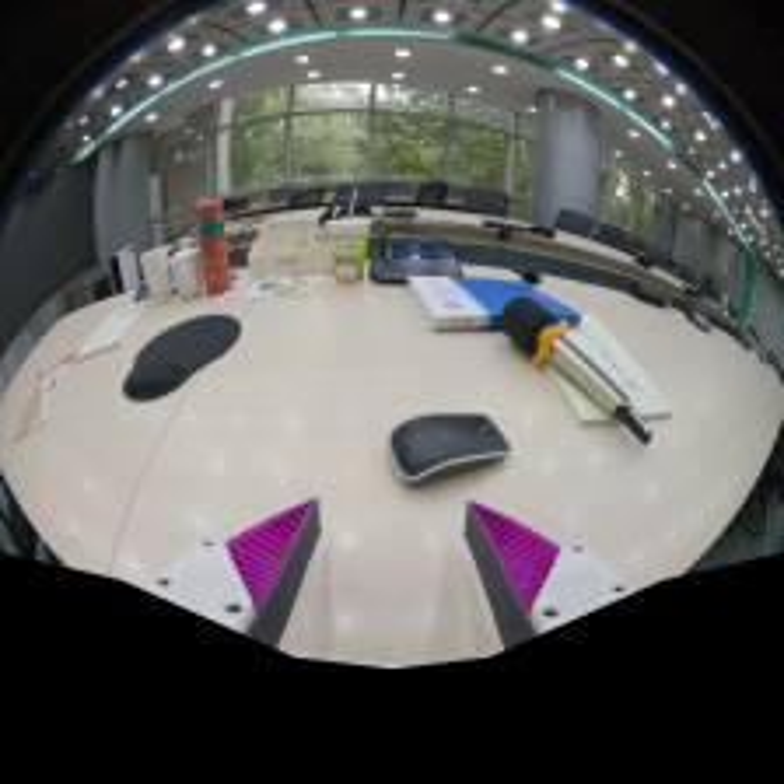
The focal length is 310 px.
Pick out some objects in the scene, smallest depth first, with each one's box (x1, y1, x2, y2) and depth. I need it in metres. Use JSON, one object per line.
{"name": "black computer mouse", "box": [388, 413, 511, 483], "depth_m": 0.243}
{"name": "microphone", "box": [500, 298, 651, 444], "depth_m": 0.373}
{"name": "black mouse pad", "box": [122, 315, 242, 402], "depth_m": 0.384}
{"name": "pale green notepad", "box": [546, 315, 672, 424], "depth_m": 0.459}
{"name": "blue and white book", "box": [410, 276, 581, 329], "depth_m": 0.484}
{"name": "red bottle", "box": [196, 200, 231, 294], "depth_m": 0.500}
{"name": "white cup", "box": [140, 245, 172, 304], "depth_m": 0.512}
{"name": "green and white carton", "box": [326, 217, 371, 284], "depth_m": 0.527}
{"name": "white cup", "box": [172, 248, 203, 301], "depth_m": 0.541}
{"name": "black electronic device", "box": [371, 242, 462, 284], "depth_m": 0.631}
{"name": "beige box", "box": [248, 220, 332, 276], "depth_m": 0.668}
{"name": "black office chair", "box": [287, 189, 326, 210], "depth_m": 2.378}
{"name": "black office chair", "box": [416, 182, 448, 206], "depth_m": 2.445}
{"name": "black office chair", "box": [466, 186, 511, 217], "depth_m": 2.626}
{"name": "black office chair", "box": [556, 210, 595, 238], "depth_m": 2.653}
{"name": "black office chair", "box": [592, 224, 630, 252], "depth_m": 2.783}

